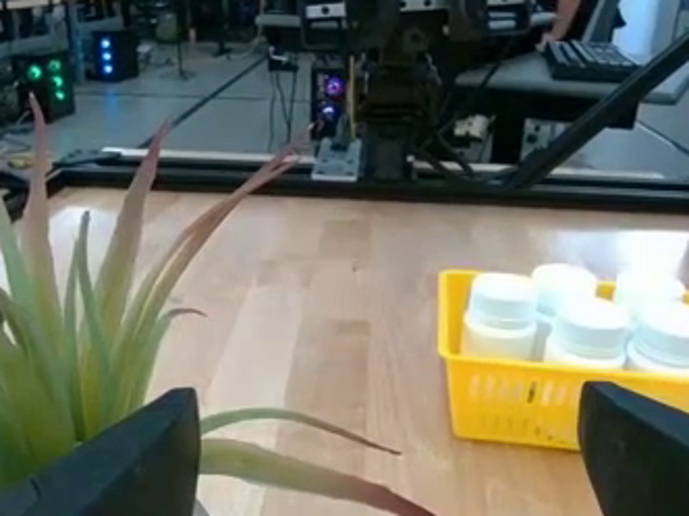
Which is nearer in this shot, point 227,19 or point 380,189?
point 380,189

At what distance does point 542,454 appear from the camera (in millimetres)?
344

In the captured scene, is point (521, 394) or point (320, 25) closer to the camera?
point (521, 394)

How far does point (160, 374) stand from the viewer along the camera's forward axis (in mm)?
397

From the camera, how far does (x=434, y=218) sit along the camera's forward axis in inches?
27.48

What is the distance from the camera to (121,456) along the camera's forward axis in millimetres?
78

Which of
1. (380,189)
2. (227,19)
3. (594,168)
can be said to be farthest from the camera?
(227,19)

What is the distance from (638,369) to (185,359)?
0.257 m

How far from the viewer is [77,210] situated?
68.9 centimetres

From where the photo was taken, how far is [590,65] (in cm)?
117.7

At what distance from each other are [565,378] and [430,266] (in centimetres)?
25.2

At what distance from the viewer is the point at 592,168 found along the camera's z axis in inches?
33.02

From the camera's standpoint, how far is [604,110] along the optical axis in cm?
71.4

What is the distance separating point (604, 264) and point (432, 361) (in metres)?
0.252

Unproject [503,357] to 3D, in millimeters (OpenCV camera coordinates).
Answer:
(83, 53, 355)

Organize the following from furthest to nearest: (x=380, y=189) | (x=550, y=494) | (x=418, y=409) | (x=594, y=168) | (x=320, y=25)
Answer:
1. (x=594, y=168)
2. (x=380, y=189)
3. (x=320, y=25)
4. (x=418, y=409)
5. (x=550, y=494)

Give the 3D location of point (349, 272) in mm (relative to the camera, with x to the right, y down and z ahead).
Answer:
(4, 13, 554)

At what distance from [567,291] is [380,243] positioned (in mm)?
266

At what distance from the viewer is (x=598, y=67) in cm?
116.2

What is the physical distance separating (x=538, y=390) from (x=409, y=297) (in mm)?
188

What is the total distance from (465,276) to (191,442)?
0.341 meters

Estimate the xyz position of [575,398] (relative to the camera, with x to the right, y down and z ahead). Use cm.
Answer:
(11.5, 7.0, 33.3)

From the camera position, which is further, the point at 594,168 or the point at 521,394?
the point at 594,168
